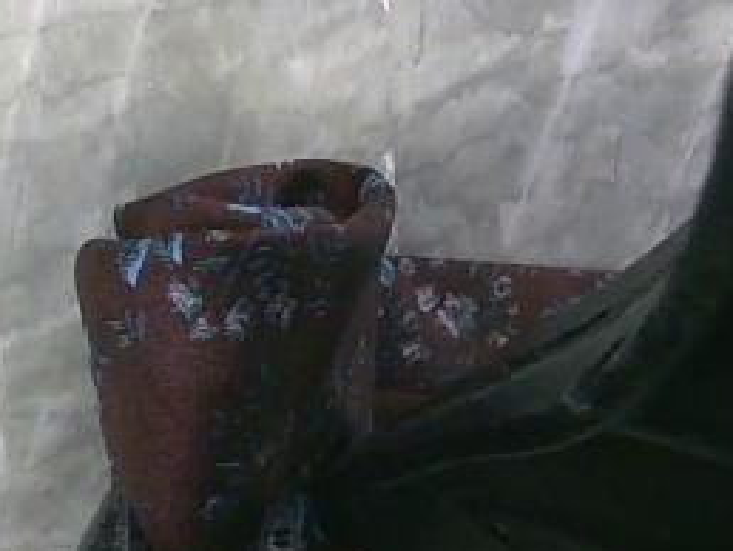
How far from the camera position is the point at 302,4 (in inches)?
7.05

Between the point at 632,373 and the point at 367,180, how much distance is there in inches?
2.62

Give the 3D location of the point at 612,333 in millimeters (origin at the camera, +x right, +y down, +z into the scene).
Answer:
(23, 6, 109)

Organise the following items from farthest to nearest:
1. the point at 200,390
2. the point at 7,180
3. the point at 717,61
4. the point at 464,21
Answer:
1. the point at 717,61
2. the point at 464,21
3. the point at 7,180
4. the point at 200,390

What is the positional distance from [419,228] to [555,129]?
0.030m

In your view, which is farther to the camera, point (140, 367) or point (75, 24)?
point (75, 24)

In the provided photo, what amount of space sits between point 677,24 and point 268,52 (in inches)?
2.98

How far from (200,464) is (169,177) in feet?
0.223

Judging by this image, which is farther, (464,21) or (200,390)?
(464,21)

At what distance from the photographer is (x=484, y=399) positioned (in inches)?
5.04

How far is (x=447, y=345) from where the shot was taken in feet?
0.622

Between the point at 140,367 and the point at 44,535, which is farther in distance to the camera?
the point at 44,535

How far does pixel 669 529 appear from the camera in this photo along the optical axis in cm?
11.4

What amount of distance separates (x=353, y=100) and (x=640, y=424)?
0.338ft

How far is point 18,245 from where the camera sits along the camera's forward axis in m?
0.166

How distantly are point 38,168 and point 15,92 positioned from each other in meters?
0.012

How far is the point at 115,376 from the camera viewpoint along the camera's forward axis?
121 mm

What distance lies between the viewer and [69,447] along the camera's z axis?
17.2 centimetres

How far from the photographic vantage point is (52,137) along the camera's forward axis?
0.166 m

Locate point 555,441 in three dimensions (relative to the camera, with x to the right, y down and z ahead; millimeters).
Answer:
(18, 16, 108)

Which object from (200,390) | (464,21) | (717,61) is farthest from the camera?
(717,61)

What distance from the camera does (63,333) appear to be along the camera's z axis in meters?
0.170

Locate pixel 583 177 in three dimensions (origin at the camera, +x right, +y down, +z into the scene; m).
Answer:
(0.038, -0.017, 0.203)
